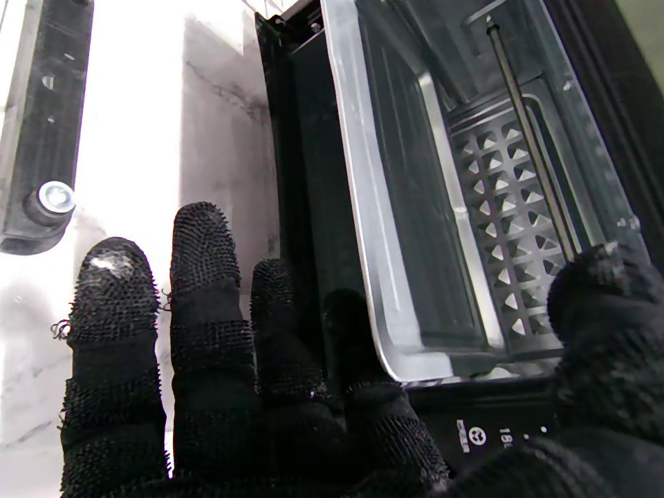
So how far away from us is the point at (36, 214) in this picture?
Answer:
0.112 metres
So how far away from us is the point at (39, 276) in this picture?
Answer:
0.131 metres
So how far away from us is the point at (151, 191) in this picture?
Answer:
0.181 metres
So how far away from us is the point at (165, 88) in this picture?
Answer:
0.208 metres
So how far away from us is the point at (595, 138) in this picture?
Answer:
0.154 metres
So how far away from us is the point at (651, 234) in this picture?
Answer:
0.128 metres
